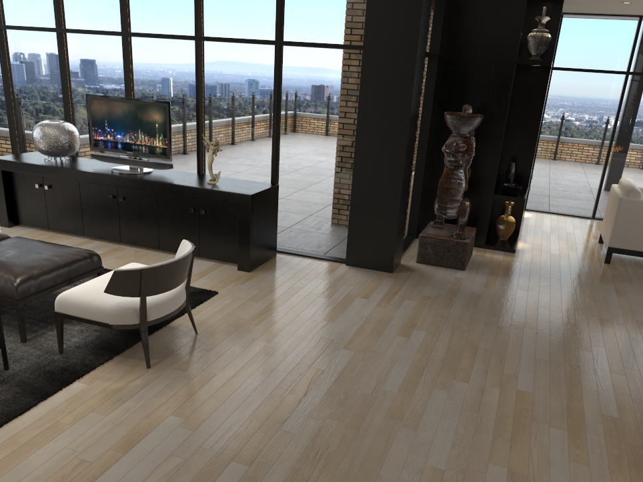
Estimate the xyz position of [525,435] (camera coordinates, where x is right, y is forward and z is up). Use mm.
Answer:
(1147, 3213, -1092)

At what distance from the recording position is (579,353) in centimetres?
429

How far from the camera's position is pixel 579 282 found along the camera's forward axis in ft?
19.4

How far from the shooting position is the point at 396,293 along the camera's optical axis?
5.29 meters

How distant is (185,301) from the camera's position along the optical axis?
13.3 ft

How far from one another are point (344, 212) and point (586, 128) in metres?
4.65

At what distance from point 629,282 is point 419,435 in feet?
12.9

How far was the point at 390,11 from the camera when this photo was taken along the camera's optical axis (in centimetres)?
526

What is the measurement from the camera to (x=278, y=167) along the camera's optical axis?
239 inches

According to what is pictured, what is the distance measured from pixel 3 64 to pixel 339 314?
5017mm

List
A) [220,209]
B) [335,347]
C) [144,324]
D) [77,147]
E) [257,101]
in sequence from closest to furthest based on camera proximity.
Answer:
[144,324] → [335,347] → [220,209] → [257,101] → [77,147]

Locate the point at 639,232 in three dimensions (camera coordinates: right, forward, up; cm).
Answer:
(345, 641, 9)

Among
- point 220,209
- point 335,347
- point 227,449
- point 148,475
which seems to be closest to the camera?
point 148,475

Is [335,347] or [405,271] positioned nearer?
[335,347]

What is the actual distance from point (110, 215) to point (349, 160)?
2490mm

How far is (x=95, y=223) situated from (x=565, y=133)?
6564 millimetres

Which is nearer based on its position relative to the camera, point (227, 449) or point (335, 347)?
point (227, 449)

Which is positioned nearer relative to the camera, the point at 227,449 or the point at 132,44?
the point at 227,449

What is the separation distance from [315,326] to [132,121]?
2.97 metres

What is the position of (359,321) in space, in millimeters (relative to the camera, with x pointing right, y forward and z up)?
(304, 4627, -634)

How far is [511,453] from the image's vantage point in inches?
120

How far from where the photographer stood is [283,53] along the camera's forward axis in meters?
5.78

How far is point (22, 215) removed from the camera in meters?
6.49
